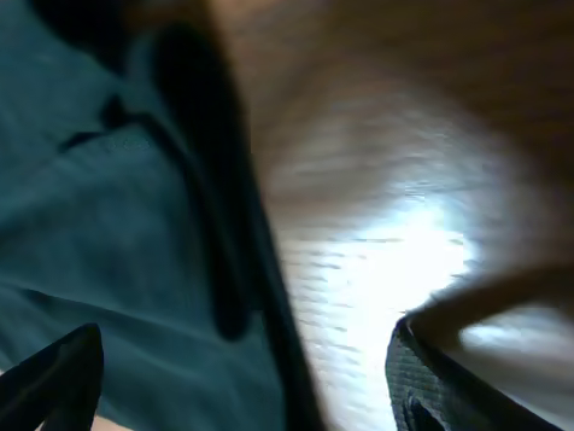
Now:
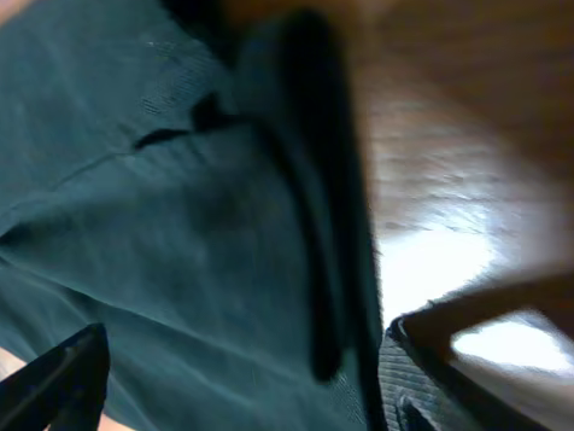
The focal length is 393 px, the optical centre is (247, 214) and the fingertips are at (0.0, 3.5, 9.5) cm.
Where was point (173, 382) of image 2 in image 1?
[126, 365]
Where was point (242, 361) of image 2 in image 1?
[177, 335]
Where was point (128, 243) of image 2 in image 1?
[69, 239]
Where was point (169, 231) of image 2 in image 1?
[100, 223]
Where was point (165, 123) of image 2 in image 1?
[80, 127]
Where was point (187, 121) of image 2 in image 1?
[97, 123]
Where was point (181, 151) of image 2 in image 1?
[97, 151]
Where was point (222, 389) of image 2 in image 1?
[167, 365]
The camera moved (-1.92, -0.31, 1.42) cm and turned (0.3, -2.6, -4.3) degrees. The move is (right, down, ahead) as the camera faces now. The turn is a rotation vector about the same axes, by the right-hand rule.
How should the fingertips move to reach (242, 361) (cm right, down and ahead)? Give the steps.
Same point in image 1: (177, 335)
Lens distortion: small
Without the rotation = (177, 335) rotated by (-0.3, 2.6, 4.3) degrees = (186, 331)
Parallax in x = 186 - 242 = -56 px
Pixels from centre = 186 - 247 = -61 px
Depth = (focal length * move right - pixels from centre * move ahead) / parallax = (393 * (-1.92) - (-61) * 1.42) / (-56) = (-754.56 - (-86.62)) / (-56) = -667.94 / (-56) = 11.9 cm
Right of the camera = (x - centre x) * depth / focal length = (242 - 247) * 11.9 / 393 = -0.2 cm
Down from the camera = (y - centre y) * depth / focal length = (361 - 214) * 11.9 / 393 = 4.5 cm
From the fingertips = (right, down, depth) - fingertips = (-0.2, 4.5, 11.9) - (0.0, 3.5, 9.5) = (-0.2, 1.0, 2.4) cm
Would the fingertips close on that exact spot? no
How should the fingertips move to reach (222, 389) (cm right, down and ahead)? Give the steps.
Same point in image 1: (167, 365)
Lens distortion: small
Without the rotation = (167, 365) rotated by (-0.3, 2.6, 4.3) degrees = (174, 360)
Parallax in x = 174 - 222 = -48 px
Pixels from centre = 174 - 247 = -73 px
Depth = (focal length * move right - pixels from centre * move ahead) / parallax = (393 * (-1.92) - (-73) * 1.42) / (-48) = (-754.56 - (-103.66)) / (-48) = -650.9 / (-48) = 13.6 cm
Right of the camera = (x - centre x) * depth / focal length = (222 - 247) * 13.6 / 393 = -0.9 cm
Down from the camera = (y - centre y) * depth / focal length = (389 - 214) * 13.6 / 393 = 6.1 cm
From the fingertips = (right, down, depth) - fingertips = (-0.9, 6.1, 13.6) - (0.0, 3.5, 9.5) = (-0.9, 2.6, 4.1) cm
Would the fingertips close on that exact spot? no
